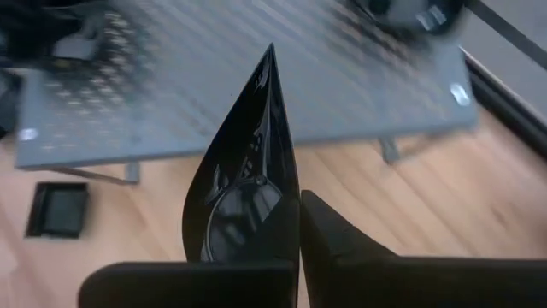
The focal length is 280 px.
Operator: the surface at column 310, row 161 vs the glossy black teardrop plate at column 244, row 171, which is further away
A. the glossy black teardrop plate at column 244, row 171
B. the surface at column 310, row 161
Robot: B
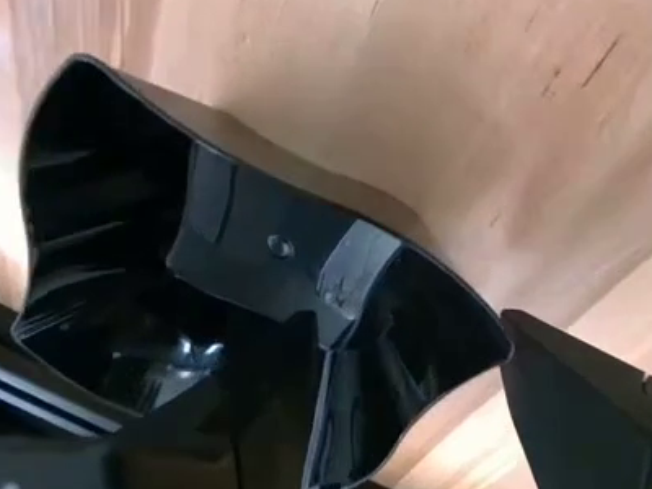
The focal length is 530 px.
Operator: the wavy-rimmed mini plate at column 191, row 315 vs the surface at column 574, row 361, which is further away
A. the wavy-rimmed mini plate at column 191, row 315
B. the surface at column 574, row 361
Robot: A
